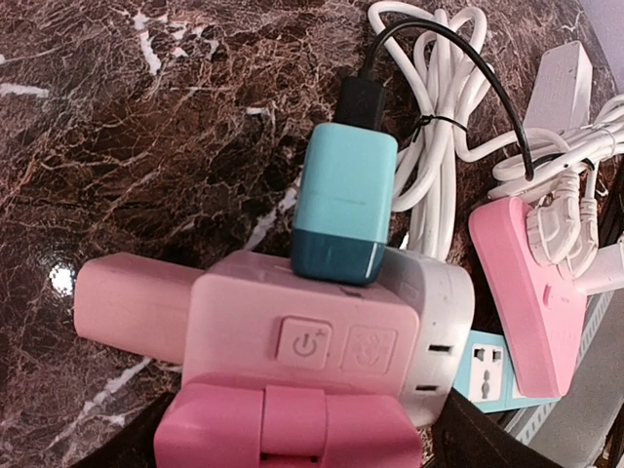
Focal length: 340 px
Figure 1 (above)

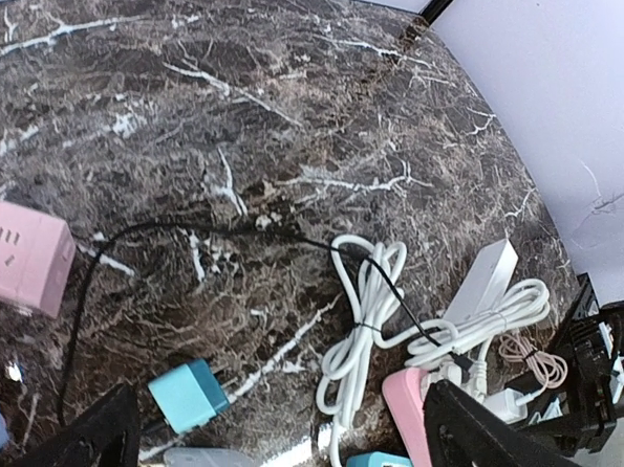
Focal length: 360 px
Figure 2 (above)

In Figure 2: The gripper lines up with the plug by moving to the left.
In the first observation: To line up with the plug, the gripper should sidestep right.
